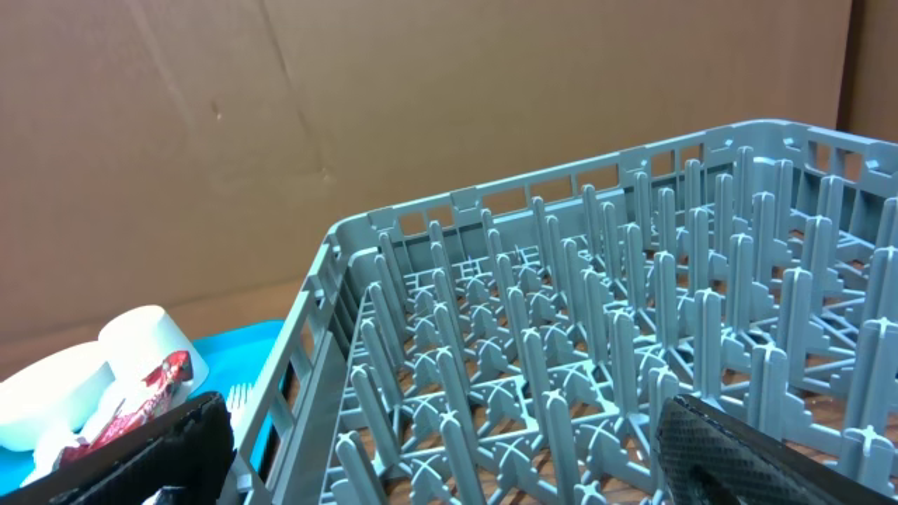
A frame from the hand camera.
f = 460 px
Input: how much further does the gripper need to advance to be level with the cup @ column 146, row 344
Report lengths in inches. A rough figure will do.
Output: 11
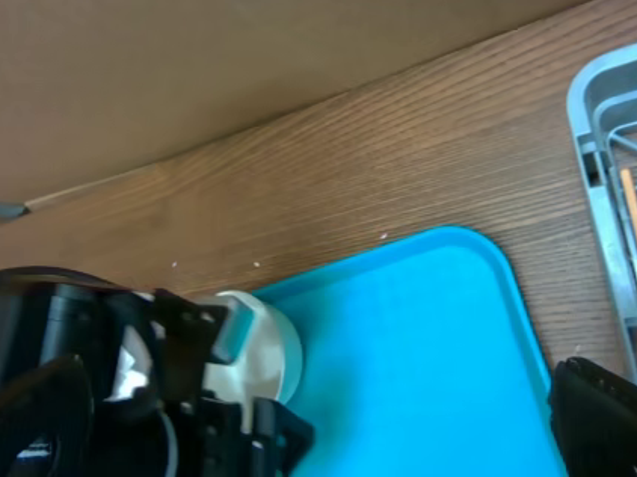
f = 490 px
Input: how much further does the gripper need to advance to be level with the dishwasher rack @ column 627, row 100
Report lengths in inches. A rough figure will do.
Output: 9
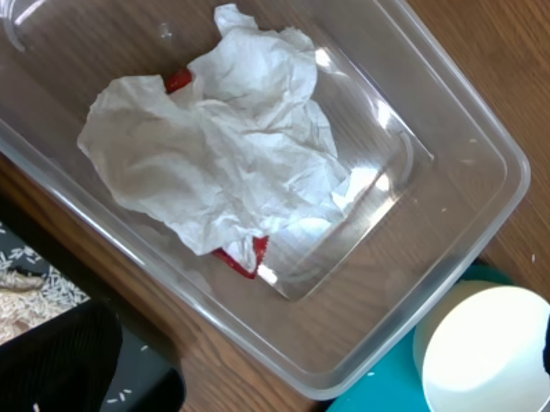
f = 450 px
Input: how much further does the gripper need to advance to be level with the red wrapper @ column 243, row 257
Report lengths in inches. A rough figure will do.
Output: 6
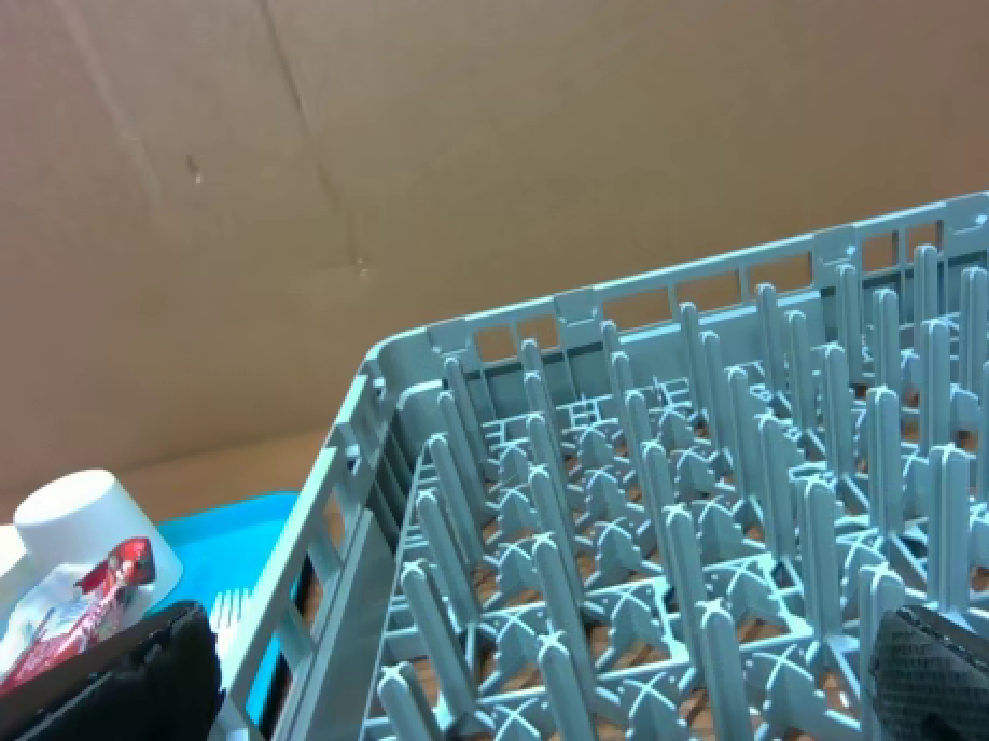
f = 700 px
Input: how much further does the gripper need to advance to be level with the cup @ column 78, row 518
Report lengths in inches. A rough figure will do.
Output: 11
